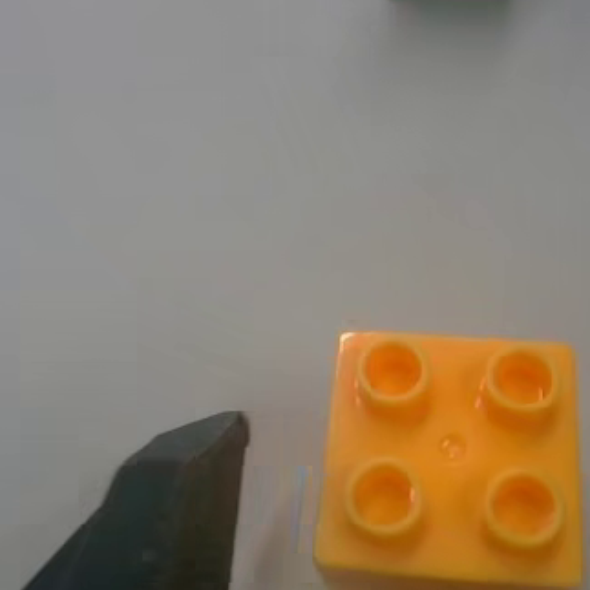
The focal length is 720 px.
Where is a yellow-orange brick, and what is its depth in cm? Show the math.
Position in the image: (450, 514)
Endpoints: (326, 468), (578, 483)
Apparent size = √((578 - 326)² + (483 - 468)²) = 252 px
Actual size ≈ 3.1 cm
Distance from the camera = focal length · actual size / apparent size = 720 · 3.1 / 252 = 8.9 cm
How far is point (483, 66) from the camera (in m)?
0.161
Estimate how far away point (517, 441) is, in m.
0.091
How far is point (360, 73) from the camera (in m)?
0.162
